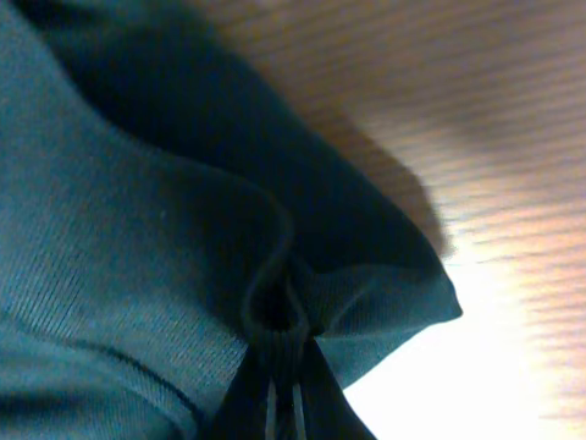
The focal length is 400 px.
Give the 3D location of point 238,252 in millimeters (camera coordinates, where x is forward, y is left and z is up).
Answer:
(120, 17, -10)

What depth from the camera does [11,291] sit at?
0.126m

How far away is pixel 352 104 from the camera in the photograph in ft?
0.385

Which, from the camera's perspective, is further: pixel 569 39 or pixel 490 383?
pixel 490 383

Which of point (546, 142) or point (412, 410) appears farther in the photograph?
point (412, 410)

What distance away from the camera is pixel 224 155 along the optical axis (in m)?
0.122

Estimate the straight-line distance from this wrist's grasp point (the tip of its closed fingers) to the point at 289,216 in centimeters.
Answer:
4.5

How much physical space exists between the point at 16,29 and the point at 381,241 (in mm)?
128

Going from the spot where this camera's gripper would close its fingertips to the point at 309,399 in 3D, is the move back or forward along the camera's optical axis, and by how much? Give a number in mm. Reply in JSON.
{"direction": "back", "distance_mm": 29}

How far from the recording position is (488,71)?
11.1cm

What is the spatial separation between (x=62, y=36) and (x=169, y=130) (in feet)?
0.138

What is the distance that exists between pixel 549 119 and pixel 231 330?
0.111 m

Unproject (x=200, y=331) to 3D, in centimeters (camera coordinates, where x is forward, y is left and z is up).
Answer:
(12.4, 2.9, -3.5)

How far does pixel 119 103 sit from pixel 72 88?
15mm

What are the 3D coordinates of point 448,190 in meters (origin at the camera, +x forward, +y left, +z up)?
(0.122, -0.047, 0.009)

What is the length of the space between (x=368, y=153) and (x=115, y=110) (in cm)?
7.9

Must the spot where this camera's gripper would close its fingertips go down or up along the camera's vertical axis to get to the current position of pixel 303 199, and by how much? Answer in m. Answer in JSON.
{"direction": "up", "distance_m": 0.041}

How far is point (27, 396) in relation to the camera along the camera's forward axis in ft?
0.490

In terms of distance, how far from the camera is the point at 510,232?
0.124m

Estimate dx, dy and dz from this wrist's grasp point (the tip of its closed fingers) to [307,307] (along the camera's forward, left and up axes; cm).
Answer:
(1.9, -0.7, 1.0)

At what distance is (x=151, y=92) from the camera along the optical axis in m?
0.120

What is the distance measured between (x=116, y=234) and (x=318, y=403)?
0.285 ft

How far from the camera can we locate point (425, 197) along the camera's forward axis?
123 millimetres

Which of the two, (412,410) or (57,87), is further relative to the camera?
(412,410)

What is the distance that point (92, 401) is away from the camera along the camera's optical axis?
0.146m
